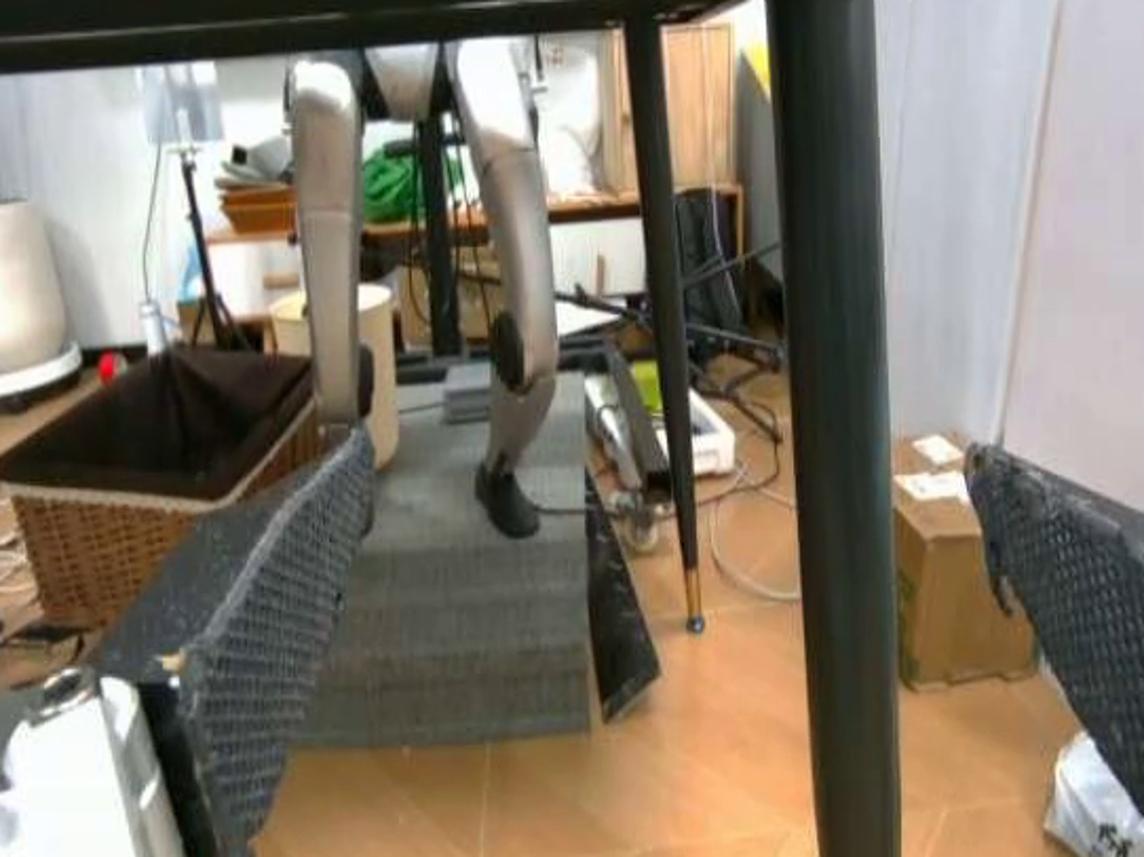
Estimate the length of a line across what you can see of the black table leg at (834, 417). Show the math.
Physical span: about 4.5 cm
Endpoints: (793, 420), (888, 414)
Span in the image = sqrt((888 - 793)^2 + (420 - 414)^2) = 95 px
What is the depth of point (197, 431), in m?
1.310
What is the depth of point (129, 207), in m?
2.470
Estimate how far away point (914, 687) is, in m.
1.049
